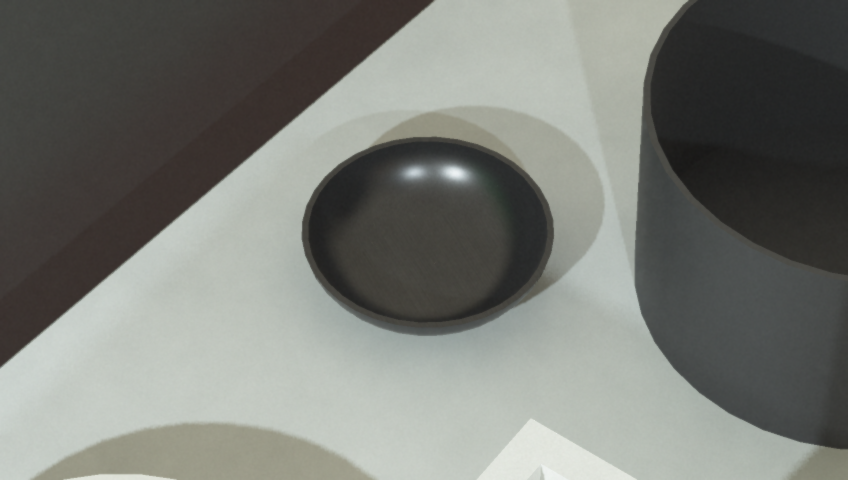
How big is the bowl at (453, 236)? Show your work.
Actual size ≈ 11.3 cm
Edge pixels: (302, 236), (553, 236)
Size in pixels = 553 − 302 = 251 px
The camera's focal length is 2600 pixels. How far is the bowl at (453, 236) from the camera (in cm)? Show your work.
Depth = focal length × actual size / size in pixels = 2600 × 11.3 / 251 = 117.1 cm
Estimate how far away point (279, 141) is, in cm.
124.6
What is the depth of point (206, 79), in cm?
129.1
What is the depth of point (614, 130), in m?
1.25
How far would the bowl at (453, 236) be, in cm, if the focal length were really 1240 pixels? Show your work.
Depth = focal length × actual size / size in pixels = 1240 × 11.3 / 251 = 55.8 cm
